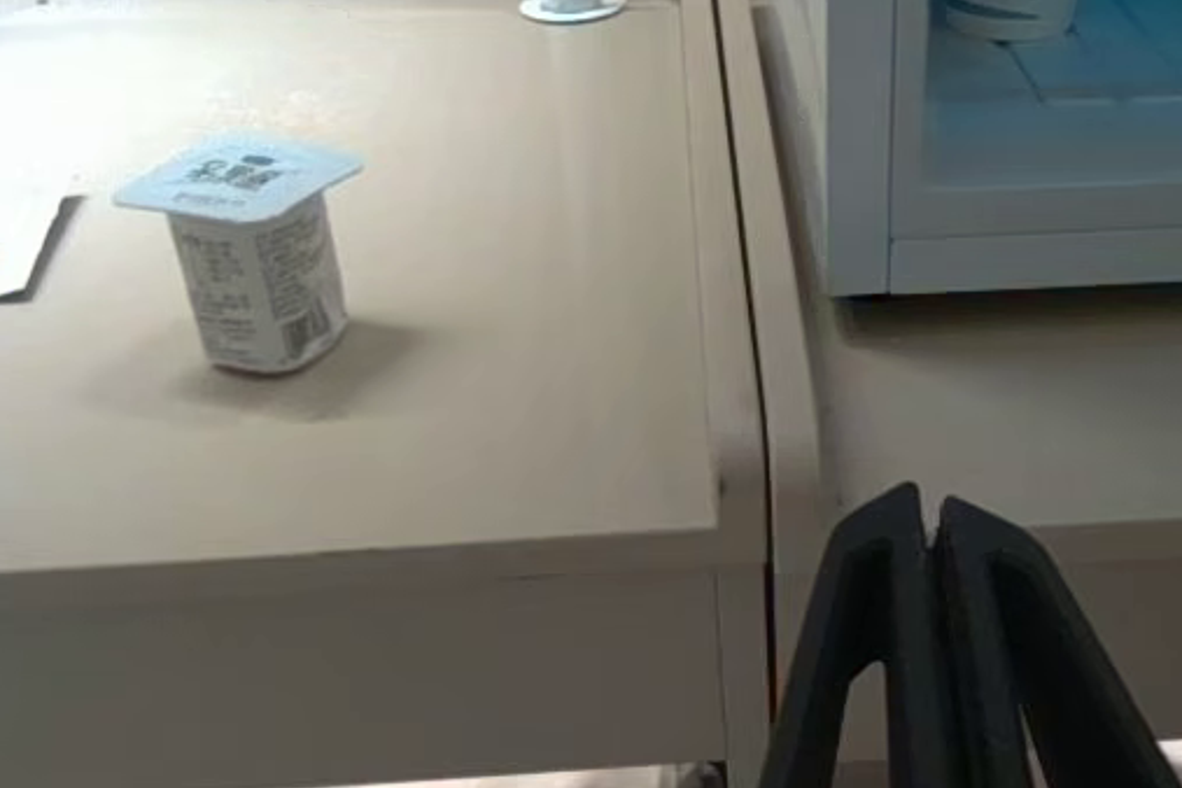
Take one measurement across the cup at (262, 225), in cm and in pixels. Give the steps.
True size ≈ 7.8 cm
Edge pixels: (211, 140), (334, 346)
Size in the image = sqrt((334 - 211)^2 + (346 - 140)^2) = 240 px
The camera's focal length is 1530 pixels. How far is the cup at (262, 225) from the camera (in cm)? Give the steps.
Distance from the camera = focal length * true size / size in the image = 1530 * 7.8 / 240 = 49.7 cm
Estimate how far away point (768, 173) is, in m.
0.588
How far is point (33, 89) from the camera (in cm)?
74.6
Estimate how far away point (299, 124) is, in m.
0.707
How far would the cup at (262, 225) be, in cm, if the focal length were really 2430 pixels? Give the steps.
Distance from the camera = focal length * true size / size in the image = 2430 * 7.8 / 240 = 79.0 cm
